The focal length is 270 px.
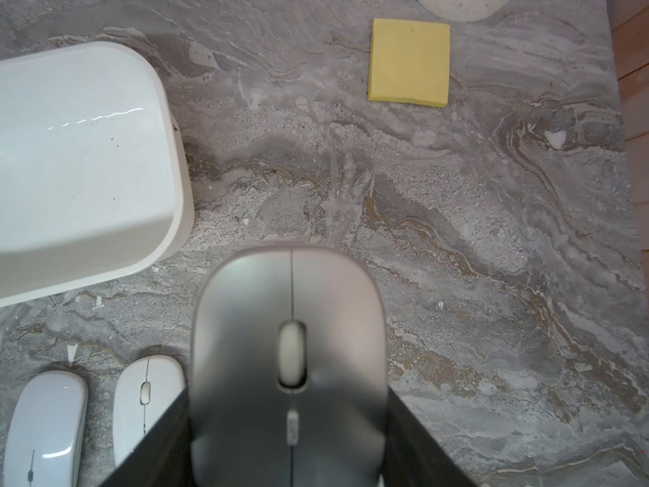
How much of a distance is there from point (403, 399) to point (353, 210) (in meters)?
0.173

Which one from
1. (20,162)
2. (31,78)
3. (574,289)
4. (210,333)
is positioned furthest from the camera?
(574,289)

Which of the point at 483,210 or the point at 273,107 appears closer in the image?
the point at 273,107

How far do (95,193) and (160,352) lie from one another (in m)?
0.155

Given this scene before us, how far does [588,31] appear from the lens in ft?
1.061

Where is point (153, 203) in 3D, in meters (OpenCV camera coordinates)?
(-0.165, -0.036, 0.242)

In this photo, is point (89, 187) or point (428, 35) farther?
point (428, 35)

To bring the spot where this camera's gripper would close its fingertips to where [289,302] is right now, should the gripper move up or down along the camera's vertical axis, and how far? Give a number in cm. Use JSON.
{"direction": "up", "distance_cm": 3.5}

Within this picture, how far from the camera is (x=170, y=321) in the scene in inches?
9.55

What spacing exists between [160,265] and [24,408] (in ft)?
0.513

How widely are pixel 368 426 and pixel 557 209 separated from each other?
0.326 metres

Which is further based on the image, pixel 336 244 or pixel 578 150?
pixel 578 150

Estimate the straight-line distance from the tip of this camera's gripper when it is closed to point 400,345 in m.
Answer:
0.200

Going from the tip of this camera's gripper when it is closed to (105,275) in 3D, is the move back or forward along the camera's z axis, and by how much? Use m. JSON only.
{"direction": "forward", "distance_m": 0.079}

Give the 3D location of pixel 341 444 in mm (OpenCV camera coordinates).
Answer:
(4, 50, 75)

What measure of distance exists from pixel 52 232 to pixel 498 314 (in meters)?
0.436

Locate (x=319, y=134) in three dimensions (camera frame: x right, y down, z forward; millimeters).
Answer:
(-7, -102, 273)

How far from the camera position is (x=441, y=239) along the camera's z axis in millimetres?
285

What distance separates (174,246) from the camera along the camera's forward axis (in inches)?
8.13

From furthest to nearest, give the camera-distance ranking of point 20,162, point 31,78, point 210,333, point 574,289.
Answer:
point 574,289 > point 20,162 > point 31,78 > point 210,333

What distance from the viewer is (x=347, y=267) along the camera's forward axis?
8.1cm

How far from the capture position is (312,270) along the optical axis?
77 mm

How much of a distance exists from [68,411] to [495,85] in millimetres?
497

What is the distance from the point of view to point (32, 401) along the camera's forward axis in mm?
205

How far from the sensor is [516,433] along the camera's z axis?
0.285 meters

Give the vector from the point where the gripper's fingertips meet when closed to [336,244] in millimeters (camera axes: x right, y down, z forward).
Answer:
(22, -49, 174)

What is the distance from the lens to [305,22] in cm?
27.8
